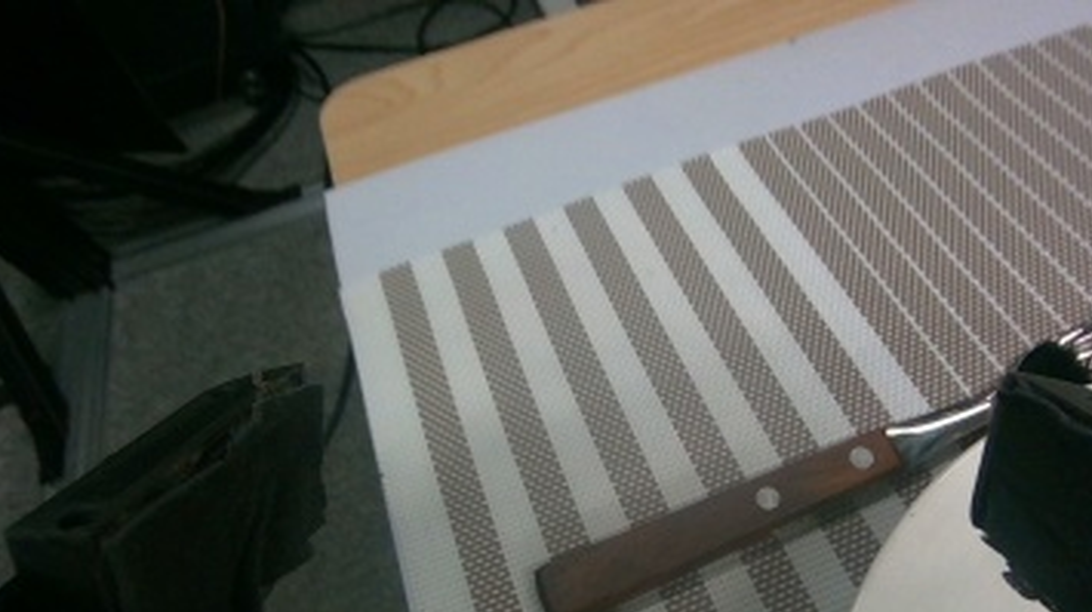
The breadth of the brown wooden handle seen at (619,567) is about 1.3cm.
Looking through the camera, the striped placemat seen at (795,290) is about 21.0cm away.
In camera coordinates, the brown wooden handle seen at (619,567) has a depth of 16.5cm.
